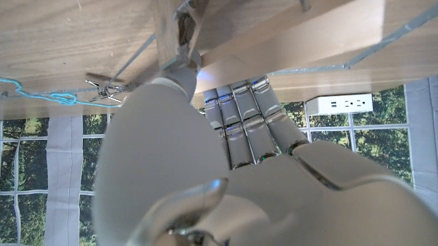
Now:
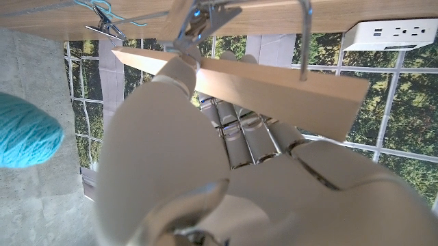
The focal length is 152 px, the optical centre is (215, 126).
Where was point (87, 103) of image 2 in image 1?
[21, 197]
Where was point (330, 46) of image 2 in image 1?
[296, 112]
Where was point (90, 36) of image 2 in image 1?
[37, 113]
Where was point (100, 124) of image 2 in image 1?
[41, 222]
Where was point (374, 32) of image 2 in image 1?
[331, 104]
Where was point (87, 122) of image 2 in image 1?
[17, 224]
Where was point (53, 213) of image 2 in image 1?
out of view
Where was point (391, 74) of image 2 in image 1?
[348, 131]
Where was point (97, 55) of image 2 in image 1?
[45, 134]
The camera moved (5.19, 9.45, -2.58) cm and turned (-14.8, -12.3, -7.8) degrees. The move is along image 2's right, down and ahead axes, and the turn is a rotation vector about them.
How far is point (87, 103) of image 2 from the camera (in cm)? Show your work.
In image 1: (21, 197)
Lens distortion: small, but non-square pixels can throw off triangulation
Depth by eye ≈ 84.3 cm
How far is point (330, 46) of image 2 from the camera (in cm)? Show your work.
In image 1: (296, 112)
Lens distortion: small, but non-square pixels can throw off triangulation
Depth by eye ≈ 44.9 cm
